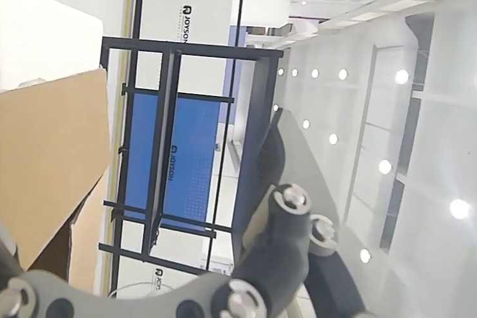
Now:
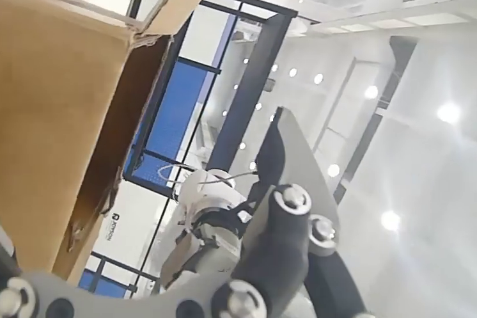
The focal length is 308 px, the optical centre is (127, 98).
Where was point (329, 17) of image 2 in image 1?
[337, 12]
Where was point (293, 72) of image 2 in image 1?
[315, 73]
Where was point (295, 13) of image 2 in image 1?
[281, 51]
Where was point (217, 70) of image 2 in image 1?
[231, 97]
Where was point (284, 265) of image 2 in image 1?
on the gripper
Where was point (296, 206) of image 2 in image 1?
on the gripper
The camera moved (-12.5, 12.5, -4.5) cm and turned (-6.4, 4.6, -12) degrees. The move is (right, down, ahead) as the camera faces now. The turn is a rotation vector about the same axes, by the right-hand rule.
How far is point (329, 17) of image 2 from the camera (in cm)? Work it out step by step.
Same point in image 1: (337, 12)
Lens distortion: too large to triangulate
Estimated depth ≈ 573.4 cm
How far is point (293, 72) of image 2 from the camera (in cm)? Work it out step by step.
Same point in image 1: (315, 73)
Lens distortion: small
With the camera's turn undone = (315, 73) rotated by (6.4, -4.6, 12) degrees = (289, 76)
Parallax in x = 289 − 293 = -4 px, too small to triangulate
Estimated depth ≈ 662.0 cm
